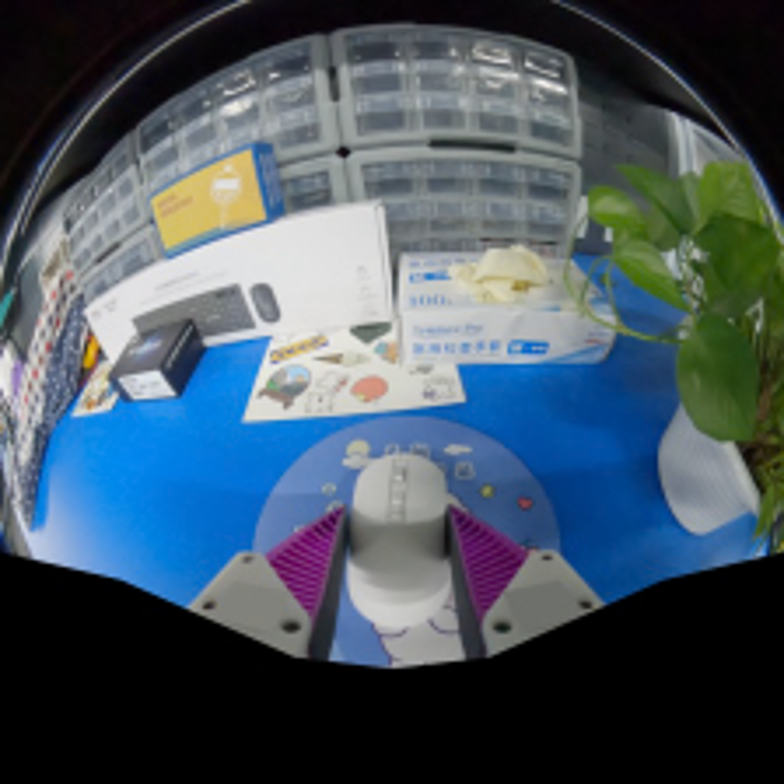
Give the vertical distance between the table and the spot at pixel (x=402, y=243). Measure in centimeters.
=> about 7.2 cm
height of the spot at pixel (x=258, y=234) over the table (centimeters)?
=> about 13.3 cm
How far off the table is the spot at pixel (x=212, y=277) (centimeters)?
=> about 9.9 cm
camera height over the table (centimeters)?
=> about 20.9 cm
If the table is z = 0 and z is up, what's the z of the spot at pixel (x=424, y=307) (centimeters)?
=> about 6.5 cm
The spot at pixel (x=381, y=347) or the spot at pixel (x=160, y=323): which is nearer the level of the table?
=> the spot at pixel (x=381, y=347)
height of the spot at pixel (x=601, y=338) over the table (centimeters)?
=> about 3.6 cm
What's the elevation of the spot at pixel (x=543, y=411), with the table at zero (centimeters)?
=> about 0.0 cm
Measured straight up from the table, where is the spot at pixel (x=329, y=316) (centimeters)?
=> about 1.9 cm
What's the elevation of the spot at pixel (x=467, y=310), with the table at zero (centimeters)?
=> about 6.5 cm
